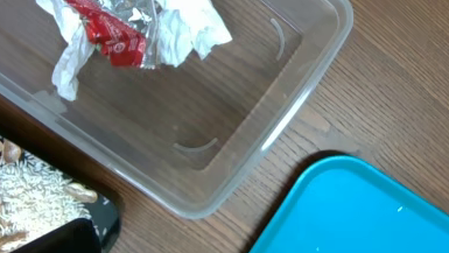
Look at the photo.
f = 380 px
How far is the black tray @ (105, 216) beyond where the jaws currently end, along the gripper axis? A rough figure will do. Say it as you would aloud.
One hundred seventy-six millimetres.
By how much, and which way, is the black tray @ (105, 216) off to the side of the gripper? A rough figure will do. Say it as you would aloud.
Left one hundred forty-nine millimetres.
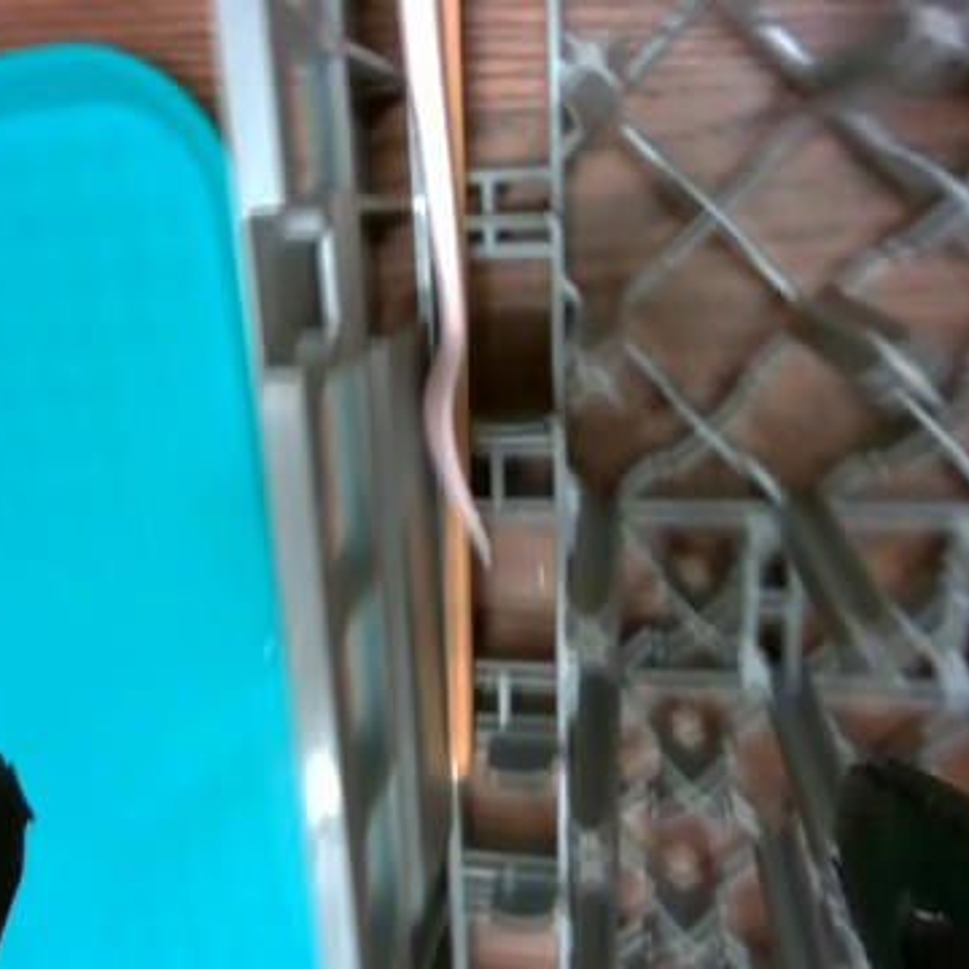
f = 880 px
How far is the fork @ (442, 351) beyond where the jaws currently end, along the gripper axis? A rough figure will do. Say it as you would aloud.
One hundred forty-eight millimetres.
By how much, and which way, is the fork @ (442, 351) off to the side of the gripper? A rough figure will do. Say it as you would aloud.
Right three millimetres.
